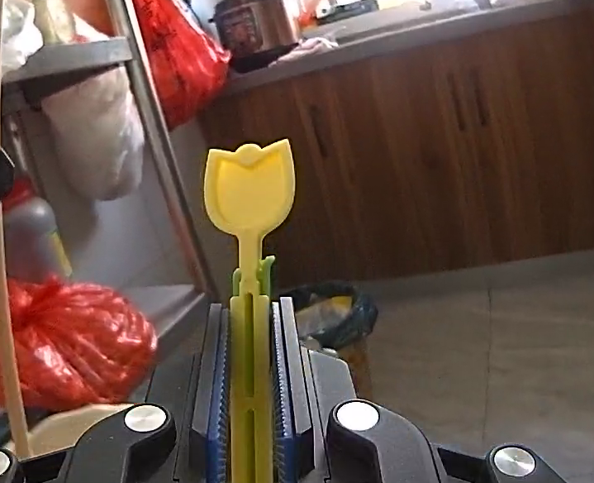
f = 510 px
(1) What is the distance between the camera and the surface at column 534, row 68? A rough figure will do.
Solution: 1.2 metres
(2) Need depth of the surface at column 576, row 138 from the camera. A rough figure will do.
Solution: 1.2 metres
(3) Straight-line distance, the surface at column 506, row 277 to the surface at column 576, row 138? A rough figure will do.
Solution: 0.5 metres
(4) Estimate how far from the lens the surface at column 70, row 203 is. A rough figure will do.
Solution: 1.0 metres
(5) Please determine how far apart the surface at column 70, row 203 and the surface at column 257, row 31 are. A rough figure will do.
Solution: 0.8 metres
